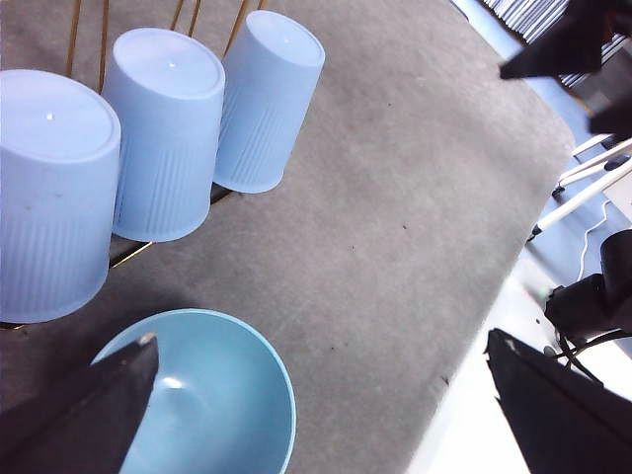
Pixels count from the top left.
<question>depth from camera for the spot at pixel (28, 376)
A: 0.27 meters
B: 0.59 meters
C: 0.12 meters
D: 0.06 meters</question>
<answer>A</answer>
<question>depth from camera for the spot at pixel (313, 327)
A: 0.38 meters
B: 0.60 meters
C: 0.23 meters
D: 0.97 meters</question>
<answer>A</answer>
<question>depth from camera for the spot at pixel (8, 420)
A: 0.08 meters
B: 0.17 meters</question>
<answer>A</answer>
